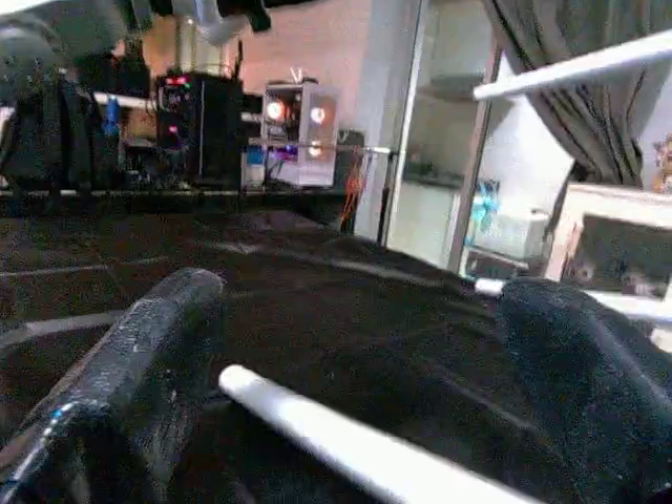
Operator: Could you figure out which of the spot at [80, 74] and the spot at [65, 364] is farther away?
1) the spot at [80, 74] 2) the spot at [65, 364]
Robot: 1)
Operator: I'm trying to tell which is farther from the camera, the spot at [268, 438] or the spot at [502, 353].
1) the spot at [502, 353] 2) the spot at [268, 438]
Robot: 1)
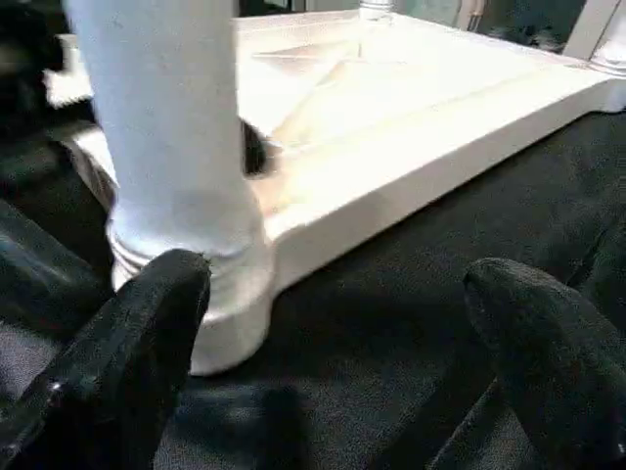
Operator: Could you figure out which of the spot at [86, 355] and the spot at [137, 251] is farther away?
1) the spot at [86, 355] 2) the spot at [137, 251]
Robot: 2)
